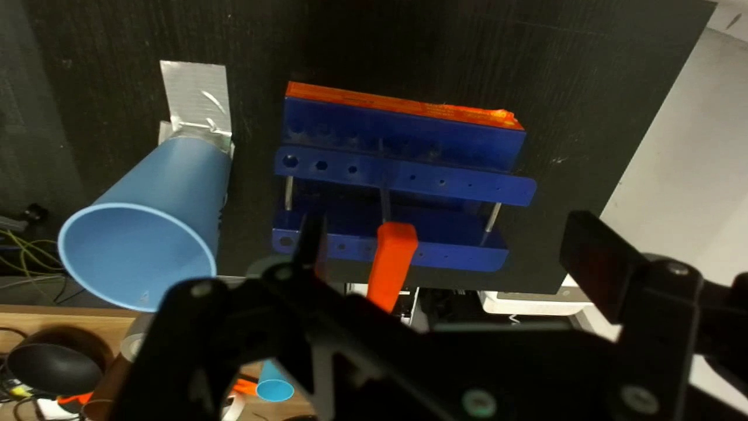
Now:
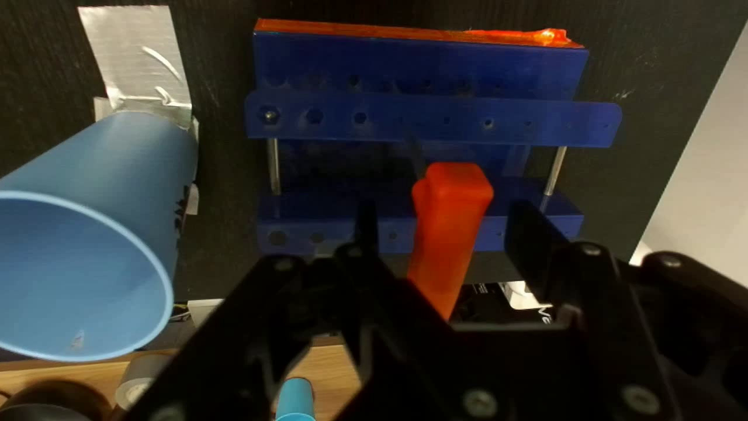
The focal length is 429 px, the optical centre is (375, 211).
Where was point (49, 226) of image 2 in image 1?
[133, 220]
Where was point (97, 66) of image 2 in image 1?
[167, 100]
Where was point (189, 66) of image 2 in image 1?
[233, 107]
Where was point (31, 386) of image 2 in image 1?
[46, 329]
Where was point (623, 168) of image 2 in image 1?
[555, 213]
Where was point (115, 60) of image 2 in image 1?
[180, 97]
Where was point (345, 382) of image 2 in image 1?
hidden
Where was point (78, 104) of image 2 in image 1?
[148, 124]
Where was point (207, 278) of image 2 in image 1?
[223, 260]
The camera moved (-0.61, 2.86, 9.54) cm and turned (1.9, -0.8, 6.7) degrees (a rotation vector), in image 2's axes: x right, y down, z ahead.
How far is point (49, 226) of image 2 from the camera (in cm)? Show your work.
Match in image 1: (133, 220)
Lens distortion: small
Corrected for the turn = (133, 220) rotated by (-1.9, 0.8, -6.7) degrees = (144, 262)
Parallax in x = 144 - 49 = 95 px
Pixels from centre = 144 - 375 = -231 px
Depth = (focal length * move right - pixels from centre * move ahead) / parallax = (429 * (-0.61) - (-231) * 9.54) / 95 = (-261.69 - (-2203.74)) / 95 = 1942.05 / 95 = 20.4 cm
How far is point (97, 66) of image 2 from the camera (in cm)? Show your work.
Match in image 1: (167, 100)
Lens distortion: small
Corrected for the turn = (167, 100) rotated by (-1.9, 0.8, -6.7) degrees = (165, 140)
Parallax in y = 140 - 66 = 74 px
Pixels from centre = 140 - 211 = -71 px
Depth = (focal length * move down - pixels from centre * move ahead) / parallax = (429 * 2.86 - (-71) * 9.54) / 74 = (1226.94 - (-677.34)) / 74 = 1904.28 / 74 = 25.7 cm
